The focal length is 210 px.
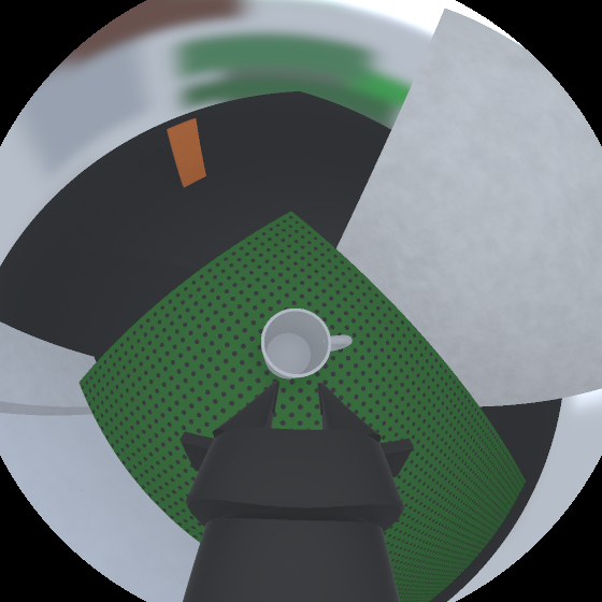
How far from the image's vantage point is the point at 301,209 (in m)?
1.654

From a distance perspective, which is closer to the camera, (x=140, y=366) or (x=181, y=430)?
(x=181, y=430)

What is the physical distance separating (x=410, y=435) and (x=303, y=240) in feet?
1.238

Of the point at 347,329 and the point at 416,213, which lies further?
the point at 416,213

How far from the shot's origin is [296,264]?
1.109 feet

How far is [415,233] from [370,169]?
7.041 feet

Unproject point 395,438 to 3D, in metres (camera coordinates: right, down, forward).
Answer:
(0.144, 0.210, 0.252)

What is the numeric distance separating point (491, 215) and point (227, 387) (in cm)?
64.8

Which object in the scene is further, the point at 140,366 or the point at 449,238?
the point at 449,238

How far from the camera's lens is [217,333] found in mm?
279

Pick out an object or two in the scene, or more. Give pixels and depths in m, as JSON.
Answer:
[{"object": "mug", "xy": [296, 346], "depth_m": 0.285}]

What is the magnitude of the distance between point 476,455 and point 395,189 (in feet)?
2.301

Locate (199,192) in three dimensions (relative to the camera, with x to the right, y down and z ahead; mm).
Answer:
(-933, -992, 1602)

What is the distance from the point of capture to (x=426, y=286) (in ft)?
2.109

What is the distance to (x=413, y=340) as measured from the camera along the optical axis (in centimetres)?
31.7

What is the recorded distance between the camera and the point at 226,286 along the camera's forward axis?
307 millimetres

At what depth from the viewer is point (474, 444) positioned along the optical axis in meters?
0.251

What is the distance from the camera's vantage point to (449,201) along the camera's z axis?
402 mm
